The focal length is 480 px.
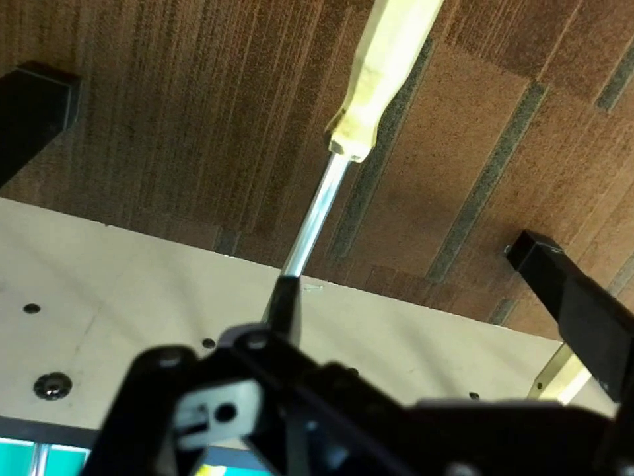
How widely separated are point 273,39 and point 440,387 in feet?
2.686

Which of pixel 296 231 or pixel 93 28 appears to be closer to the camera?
pixel 93 28

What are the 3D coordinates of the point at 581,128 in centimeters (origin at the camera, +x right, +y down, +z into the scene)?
(69.9, -28.9, 125.2)

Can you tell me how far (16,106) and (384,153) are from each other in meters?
0.789

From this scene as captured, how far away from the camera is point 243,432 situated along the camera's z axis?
0.117m

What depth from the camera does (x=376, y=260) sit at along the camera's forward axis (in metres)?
1.415

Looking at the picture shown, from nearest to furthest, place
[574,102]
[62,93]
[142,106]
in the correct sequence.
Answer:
1. [62,93]
2. [142,106]
3. [574,102]

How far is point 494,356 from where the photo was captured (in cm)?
70.6

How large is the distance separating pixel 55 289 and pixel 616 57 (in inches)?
50.77

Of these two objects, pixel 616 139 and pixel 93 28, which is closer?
pixel 93 28

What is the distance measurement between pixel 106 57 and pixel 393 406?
3.803 feet

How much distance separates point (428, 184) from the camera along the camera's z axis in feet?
4.261

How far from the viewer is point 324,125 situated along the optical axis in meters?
1.182

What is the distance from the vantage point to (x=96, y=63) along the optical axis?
3.500ft

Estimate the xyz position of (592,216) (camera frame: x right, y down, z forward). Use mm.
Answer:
(820, -64, 1410)

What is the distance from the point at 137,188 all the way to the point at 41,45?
1.178 ft

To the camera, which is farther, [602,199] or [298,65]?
[602,199]

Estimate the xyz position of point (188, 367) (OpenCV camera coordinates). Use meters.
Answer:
(-0.028, 0.028, 0.106)

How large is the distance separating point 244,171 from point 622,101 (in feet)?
3.238

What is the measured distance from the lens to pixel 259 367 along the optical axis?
0.106m

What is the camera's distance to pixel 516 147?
126.5 centimetres

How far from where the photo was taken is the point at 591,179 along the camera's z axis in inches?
52.70

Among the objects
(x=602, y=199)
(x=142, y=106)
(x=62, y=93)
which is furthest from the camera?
(x=602, y=199)
